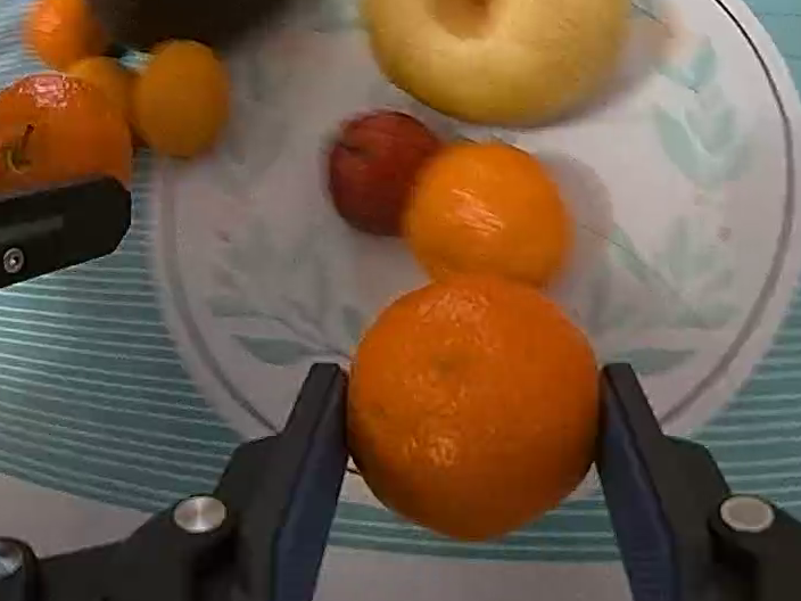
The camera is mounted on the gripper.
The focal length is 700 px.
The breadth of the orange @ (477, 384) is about 4 cm.
